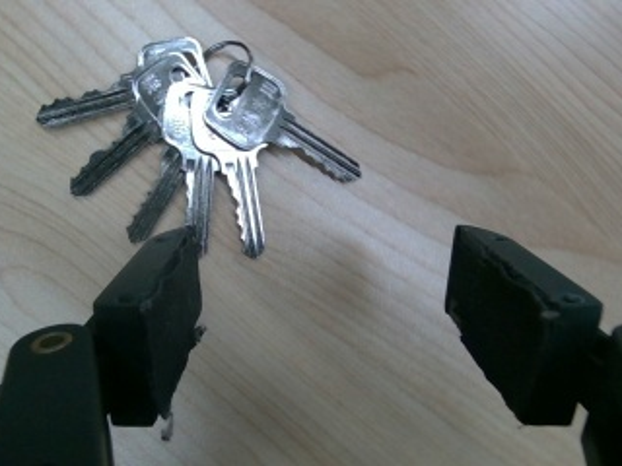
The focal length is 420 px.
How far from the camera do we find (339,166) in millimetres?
135

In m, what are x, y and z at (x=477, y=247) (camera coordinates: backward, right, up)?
(-0.089, 0.034, -0.003)

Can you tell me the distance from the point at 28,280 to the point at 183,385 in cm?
5.4

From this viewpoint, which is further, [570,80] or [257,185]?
[570,80]

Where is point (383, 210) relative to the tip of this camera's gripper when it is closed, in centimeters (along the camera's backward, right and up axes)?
(-2.4, 2.0, 1.4)

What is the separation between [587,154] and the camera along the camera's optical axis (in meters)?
0.151

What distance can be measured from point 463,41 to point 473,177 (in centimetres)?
4.7

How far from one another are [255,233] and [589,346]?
0.287ft

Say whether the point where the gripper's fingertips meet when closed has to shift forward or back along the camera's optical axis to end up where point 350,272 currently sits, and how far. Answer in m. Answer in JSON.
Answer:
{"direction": "forward", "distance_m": 0.021}

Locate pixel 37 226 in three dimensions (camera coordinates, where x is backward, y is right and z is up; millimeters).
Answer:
(-119, -80, 2)

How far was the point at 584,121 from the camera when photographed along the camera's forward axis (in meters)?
0.151

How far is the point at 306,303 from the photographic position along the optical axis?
13.1cm

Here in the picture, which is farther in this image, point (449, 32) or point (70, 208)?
point (449, 32)

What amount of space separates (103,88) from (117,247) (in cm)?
4.8

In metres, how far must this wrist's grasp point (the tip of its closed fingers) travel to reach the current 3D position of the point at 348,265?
0.023

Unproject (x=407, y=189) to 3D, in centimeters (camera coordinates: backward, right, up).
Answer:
(-13.9, 3.1, 1.4)

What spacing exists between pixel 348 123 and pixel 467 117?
0.041 metres

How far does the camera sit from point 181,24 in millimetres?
129

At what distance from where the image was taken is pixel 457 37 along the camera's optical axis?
145 millimetres

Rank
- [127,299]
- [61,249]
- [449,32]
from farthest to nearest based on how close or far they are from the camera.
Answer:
[449,32], [61,249], [127,299]

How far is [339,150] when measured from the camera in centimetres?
13.5

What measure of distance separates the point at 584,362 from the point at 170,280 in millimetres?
71

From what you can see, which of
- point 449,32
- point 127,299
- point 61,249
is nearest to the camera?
point 127,299

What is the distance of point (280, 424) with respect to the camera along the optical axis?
12.8 centimetres

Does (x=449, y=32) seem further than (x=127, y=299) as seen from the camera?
Yes

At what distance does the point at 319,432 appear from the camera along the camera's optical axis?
12.9 cm

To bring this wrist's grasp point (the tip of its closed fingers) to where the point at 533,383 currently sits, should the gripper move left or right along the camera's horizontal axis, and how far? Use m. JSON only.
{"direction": "right", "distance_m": 0.033}
